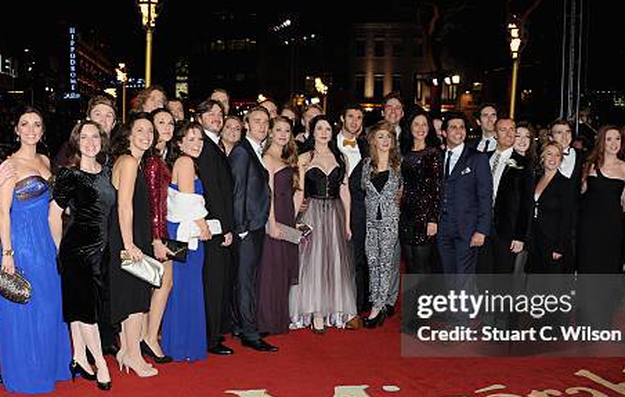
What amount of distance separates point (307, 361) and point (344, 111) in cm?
277

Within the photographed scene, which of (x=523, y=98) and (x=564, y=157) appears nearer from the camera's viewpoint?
(x=564, y=157)

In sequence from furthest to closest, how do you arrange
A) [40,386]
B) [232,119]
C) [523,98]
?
1. [523,98]
2. [232,119]
3. [40,386]

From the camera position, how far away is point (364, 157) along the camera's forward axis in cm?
834

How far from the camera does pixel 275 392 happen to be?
5802 millimetres

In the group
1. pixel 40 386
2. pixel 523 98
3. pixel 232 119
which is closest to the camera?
pixel 40 386

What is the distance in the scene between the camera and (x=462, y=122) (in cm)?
793

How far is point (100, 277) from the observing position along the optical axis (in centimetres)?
590

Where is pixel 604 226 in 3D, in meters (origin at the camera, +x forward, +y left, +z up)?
(7.63, -2.70, -0.26)

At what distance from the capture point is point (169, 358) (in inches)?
263

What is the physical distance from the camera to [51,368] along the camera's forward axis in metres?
5.81

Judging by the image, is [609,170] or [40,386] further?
[609,170]

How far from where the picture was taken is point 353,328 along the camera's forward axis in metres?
8.00

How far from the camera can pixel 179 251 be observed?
6.44m

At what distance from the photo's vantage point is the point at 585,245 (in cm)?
771

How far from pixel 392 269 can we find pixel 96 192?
349cm

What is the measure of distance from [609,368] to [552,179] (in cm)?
190

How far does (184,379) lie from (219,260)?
3.94ft

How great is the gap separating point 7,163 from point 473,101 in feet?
205

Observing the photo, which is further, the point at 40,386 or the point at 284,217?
the point at 284,217

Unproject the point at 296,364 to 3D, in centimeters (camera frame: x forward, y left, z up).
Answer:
(665, 13, -134)

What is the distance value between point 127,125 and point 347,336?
114 inches

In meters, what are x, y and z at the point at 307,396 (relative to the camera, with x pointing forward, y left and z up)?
(5.69, 0.03, -1.36)
